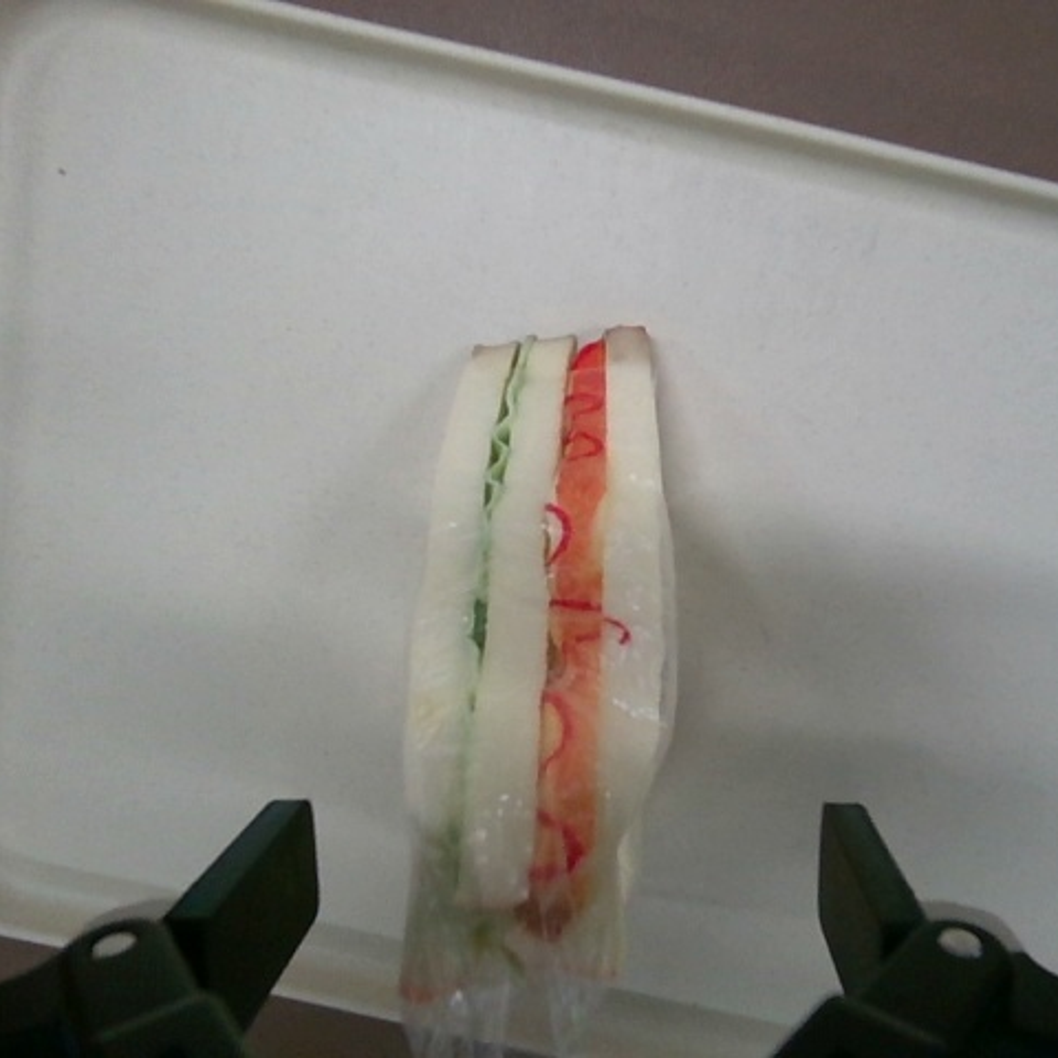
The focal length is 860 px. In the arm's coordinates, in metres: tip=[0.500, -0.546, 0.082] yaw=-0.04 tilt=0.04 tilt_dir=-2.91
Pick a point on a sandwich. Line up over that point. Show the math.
Sandwich: at (543, 662)
Where the gripper would land: (575, 814)
Error right in the picture ≈ -0.006 m
Error up in the picture ≈ 0.029 m
Picture right, in the arm's axes = (cos(yaw), sin(yaw)) = (cos(-0.04), sin(-0.04)) = (0.999, -0.040)
Picture up, in the arm's axes = (-sin(yaw), cos(yaw)) = (0.040, 0.999)
Move = error right × picture right + error up × picture up = -0.006 × (0.999, -0.040) + 0.029 × (0.040, 0.999) = (-0.005, 0.029) m
Target = tip + move = (0.500, -0.546) + (-0.005, 0.029) = (0.495, -0.517) m
Distance to move = √((-0.005)² + 0.029²) = 0.029 m
Lined up already (within 0.02 m)? 0.029 ≥ 0.02, so no
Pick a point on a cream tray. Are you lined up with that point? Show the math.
Cream tray: at (988, 441)
Where the gripper would land: (575, 814)
Error right in the picture ≈ 0.102 m
Error up in the picture ≈ 0.065 m
Picture right, in the arm's axes = (cos(yaw), sin(yaw)) = (cos(-0.04), sin(-0.04)) = (0.999, -0.040)
Picture up, in the arm's axes = (-sin(yaw), cos(yaw)) = (0.040, 0.999)
Move = error right × picture right + error up × picture up = 0.102 × (0.999, -0.040) + 0.065 × (0.040, 0.999) = (0.104, 0.061) m
Target = tip + move = (0.500, -0.546) + (0.104, 0.061) = (0.604, -0.485) m
Distance to move = √(0.104² + 0.061²) = 0.121 m
Lined up (within 0.02 m)? 0.121 ≥ 0.02, so no
